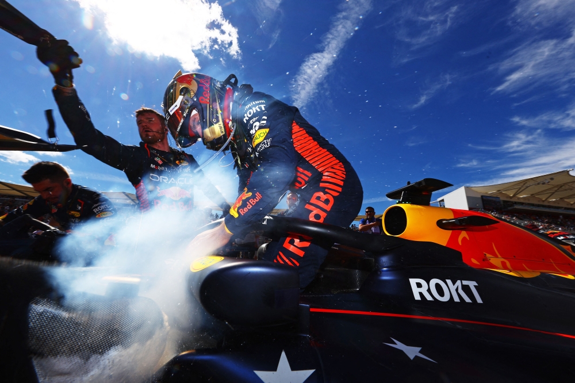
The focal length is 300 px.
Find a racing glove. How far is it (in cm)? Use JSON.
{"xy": [59, 60], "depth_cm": 119.4}
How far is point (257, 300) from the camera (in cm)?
56.9
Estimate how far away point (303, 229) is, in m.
0.754
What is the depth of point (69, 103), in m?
1.465
